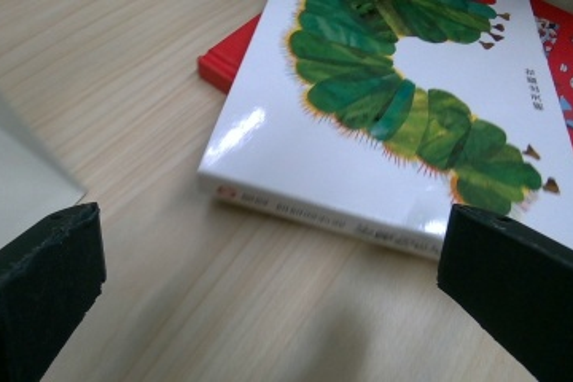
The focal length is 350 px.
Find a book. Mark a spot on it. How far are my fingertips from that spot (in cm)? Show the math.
Where the fingertips would meet: at (269, 214), depth ≈ 11.4 cm
Book: at (390, 120), depth ≈ 12.7 cm
Forward = object depth - fingertip depth = 12.7 - 11.4 = 1.3 cm
Right of the fingertips ≈ 4.6 cm
Down from the fingertips ≈ -3.4 cm
Distance = sqrt(forward^2 + right^2 + down^2) = sqrt(1.3^2 + 4.6^2 + (-3.4)^2) = 5.9 cm
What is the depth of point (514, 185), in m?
0.117
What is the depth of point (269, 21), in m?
0.150
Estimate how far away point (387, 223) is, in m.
0.108
